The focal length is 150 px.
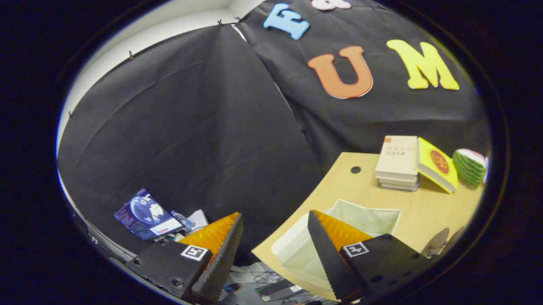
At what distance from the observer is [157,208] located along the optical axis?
58.4cm

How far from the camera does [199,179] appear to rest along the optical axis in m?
0.792

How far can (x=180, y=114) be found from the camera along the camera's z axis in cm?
68.6

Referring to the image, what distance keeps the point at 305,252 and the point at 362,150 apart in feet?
2.358

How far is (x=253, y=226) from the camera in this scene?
96.2 centimetres

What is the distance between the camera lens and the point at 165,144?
0.679 m

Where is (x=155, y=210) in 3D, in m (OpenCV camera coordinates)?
(-0.683, 0.386, 0.577)

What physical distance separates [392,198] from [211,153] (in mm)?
937

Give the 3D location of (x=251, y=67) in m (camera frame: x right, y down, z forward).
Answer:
(-0.131, -0.626, 0.772)

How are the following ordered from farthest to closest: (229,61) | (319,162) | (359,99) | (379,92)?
(319,162) → (229,61) → (359,99) → (379,92)

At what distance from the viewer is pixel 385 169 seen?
403mm

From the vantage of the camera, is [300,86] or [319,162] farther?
[319,162]

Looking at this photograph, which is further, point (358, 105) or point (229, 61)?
point (229, 61)

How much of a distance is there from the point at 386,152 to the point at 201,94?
0.994m

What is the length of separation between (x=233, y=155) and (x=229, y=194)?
0.952 ft

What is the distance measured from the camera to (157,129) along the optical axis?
64.2cm

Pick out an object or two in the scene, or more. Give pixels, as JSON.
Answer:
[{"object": "single yellow book", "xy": [436, 165]}, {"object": "wooden table", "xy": [422, 207]}]

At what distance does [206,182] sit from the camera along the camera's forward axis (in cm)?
81.2
